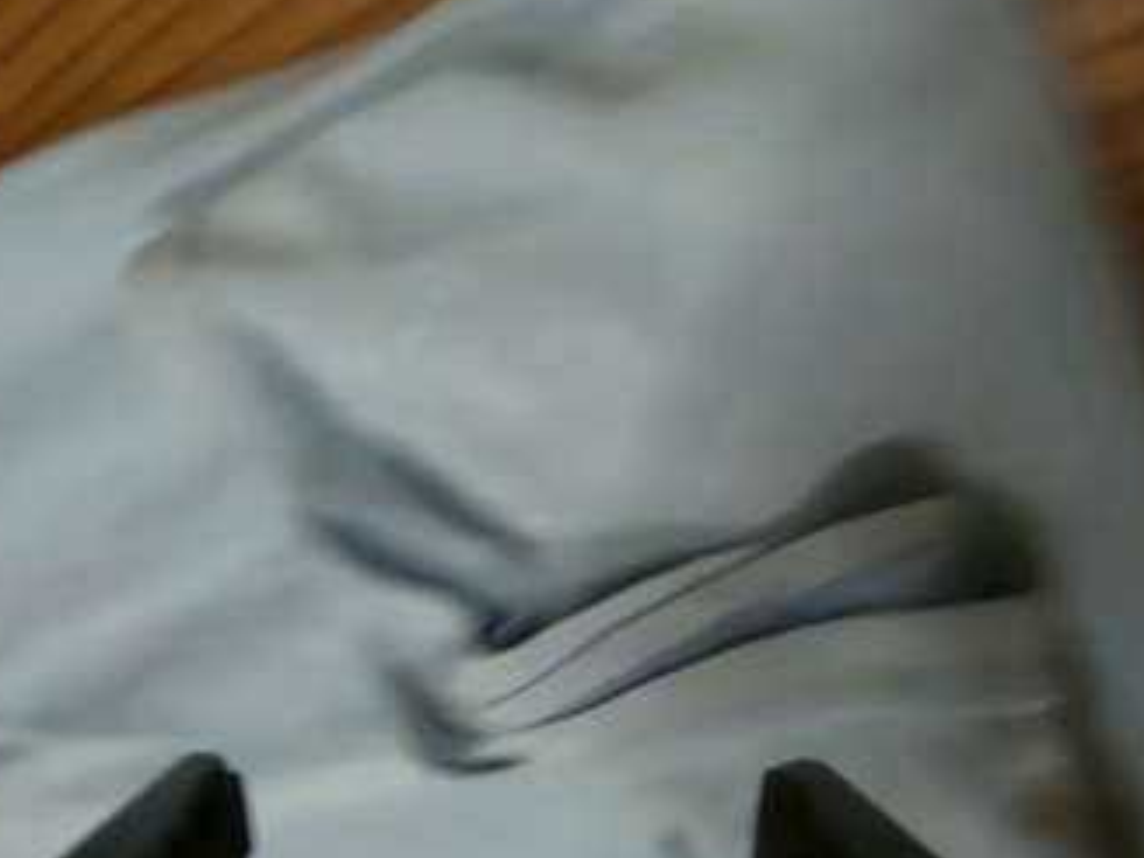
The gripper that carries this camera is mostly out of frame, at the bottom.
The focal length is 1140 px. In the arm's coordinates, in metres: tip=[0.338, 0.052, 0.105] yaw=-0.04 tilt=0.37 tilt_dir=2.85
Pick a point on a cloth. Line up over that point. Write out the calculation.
Cloth: pixel (29, 492)
Where the gripper would land: (731, 400)
Gap right in the image ≈ -0.159 m
Gap up in the image ≈ -0.043 m
Image right, in the arm's axes = (cos(yaw), sin(yaw)) = (cos(-0.04), sin(-0.04)) = (0.999, -0.040)
Image up, in the arm's axes = (-sin(yaw), cos(yaw)) = (0.040, 0.999)
Move = gap right × image right + gap up × image up = -0.159 × (0.999, -0.040) + (-0.043) × (0.040, 0.999) = (-0.161, -0.037) m
Target = tip + move = (0.338, 0.052) + (-0.161, -0.037) = (0.177, 0.015) m
Distance to move = √((-0.161)² + (-0.037)²) = 0.165 m
Lined up to begin with (within 0.02 m)? 0.165 ≥ 0.02, so no
